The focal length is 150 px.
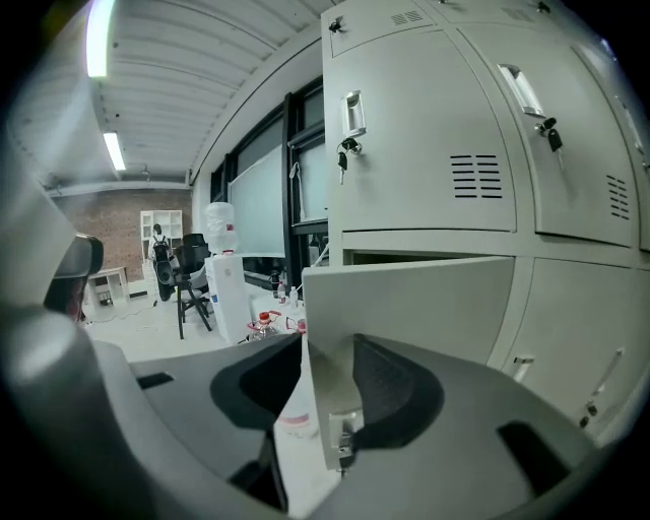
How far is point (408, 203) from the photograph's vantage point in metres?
0.194

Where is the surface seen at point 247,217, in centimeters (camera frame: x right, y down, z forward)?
(-112.6, -59.7, 198.7)

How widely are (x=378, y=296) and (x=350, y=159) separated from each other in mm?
235

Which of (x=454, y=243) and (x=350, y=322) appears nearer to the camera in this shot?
(x=350, y=322)

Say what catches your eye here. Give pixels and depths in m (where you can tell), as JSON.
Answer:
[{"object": "door", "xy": [416, 300], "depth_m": 0.102}, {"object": "latch", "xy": [343, 439]}]

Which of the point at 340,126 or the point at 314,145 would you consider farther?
the point at 314,145

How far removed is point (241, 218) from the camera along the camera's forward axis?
6.910ft

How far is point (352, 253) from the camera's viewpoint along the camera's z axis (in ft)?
0.915

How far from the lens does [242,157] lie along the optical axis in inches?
81.98

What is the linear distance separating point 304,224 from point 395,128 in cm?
114.7

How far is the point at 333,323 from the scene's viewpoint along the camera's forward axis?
0.333 feet

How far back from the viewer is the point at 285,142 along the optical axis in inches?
48.05

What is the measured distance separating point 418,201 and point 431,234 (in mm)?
48

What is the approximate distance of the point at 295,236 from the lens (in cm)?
140.6

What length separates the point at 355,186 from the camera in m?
0.236

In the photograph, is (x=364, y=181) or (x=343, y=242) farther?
(x=343, y=242)

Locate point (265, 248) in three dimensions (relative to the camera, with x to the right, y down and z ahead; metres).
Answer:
(-0.743, -0.142, 1.779)

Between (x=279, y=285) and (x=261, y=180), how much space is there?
132.3cm
